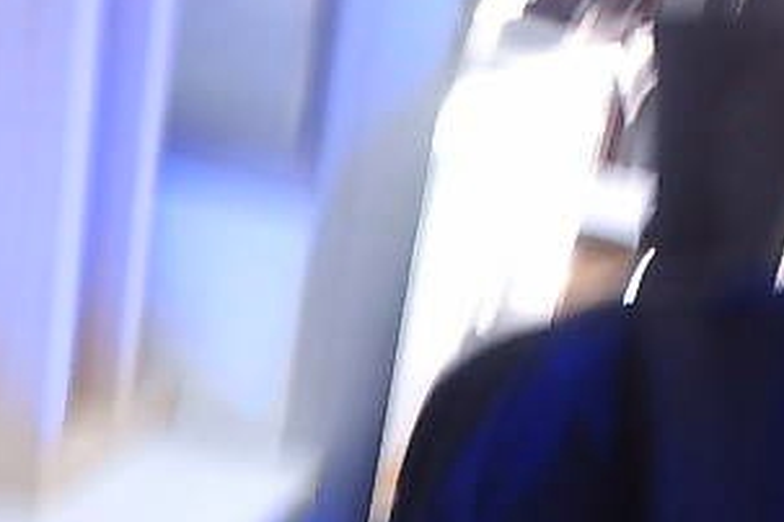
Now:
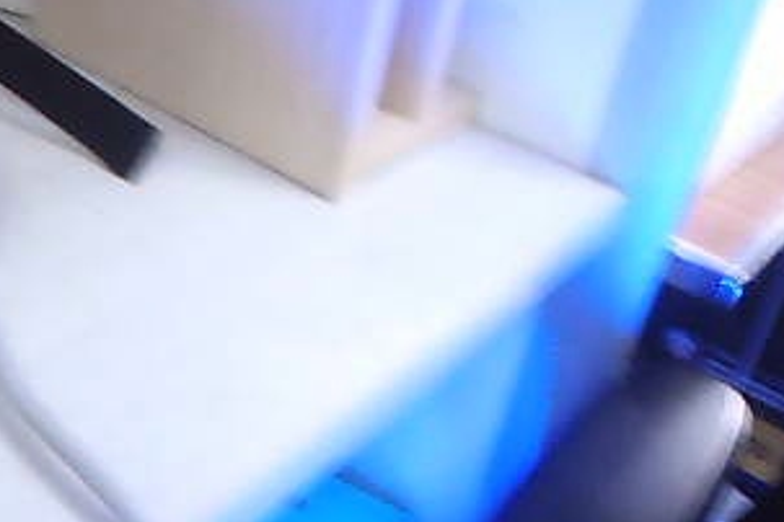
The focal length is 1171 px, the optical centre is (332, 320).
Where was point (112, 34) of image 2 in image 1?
out of view
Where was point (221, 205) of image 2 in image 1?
out of view
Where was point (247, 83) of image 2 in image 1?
out of view
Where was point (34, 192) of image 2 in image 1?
out of view
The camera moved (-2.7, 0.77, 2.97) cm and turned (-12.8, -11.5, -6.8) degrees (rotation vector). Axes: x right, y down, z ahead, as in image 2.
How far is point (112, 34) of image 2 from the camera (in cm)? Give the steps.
In image 1: out of view, so can't triangulate
Depth: about 56.1 cm
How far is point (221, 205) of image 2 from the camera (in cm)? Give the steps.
In image 1: out of view, so can't triangulate
Depth: about 49.0 cm
